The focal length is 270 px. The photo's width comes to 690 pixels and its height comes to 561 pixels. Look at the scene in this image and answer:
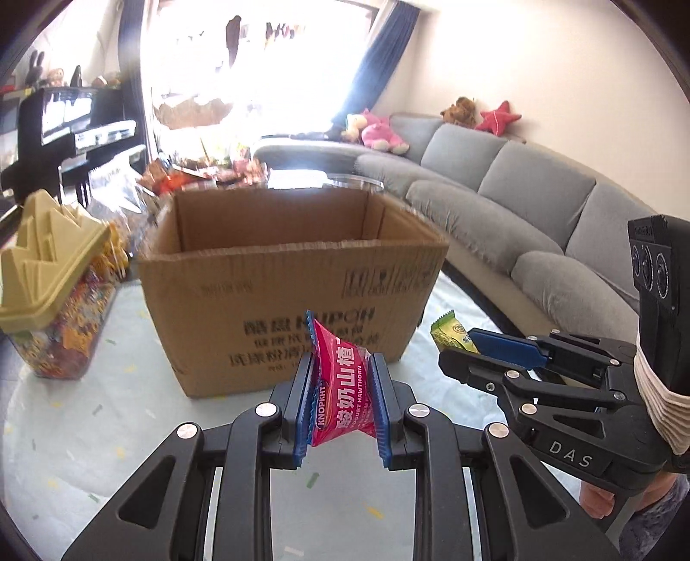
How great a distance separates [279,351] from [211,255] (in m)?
0.11

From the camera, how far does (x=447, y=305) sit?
402 mm

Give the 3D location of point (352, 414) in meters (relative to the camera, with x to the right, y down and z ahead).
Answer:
(0.005, 0.051, 0.103)

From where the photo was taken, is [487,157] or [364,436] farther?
[487,157]

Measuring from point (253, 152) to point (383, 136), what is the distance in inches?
44.69

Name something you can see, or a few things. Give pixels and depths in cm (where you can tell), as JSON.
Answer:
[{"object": "open cardboard box", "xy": [284, 280], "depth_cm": 18.2}, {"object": "pink hawthorn snack packet", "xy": [345, 388], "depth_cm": 10.7}, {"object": "worktop", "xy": [86, 431]}]

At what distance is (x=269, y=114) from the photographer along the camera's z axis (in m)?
2.39

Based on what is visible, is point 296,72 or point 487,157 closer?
point 487,157

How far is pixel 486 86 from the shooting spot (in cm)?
140.9

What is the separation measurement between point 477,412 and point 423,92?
113.75 inches

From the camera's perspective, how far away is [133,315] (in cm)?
27.4

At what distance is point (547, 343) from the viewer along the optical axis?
14.3 centimetres

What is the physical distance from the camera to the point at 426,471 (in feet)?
0.18

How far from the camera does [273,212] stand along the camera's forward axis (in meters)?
0.29

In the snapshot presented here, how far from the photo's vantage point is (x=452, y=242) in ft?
3.52

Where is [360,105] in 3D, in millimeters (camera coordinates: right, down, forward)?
(200, -1951, 2253)

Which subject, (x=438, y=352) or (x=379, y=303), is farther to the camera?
(x=438, y=352)

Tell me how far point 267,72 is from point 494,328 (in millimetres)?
3133
